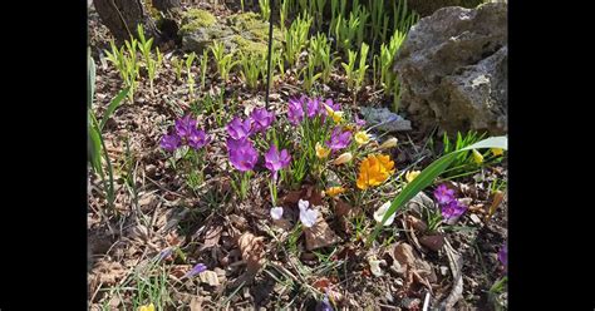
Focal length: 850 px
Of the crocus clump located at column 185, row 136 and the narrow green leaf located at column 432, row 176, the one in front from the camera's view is the narrow green leaf.
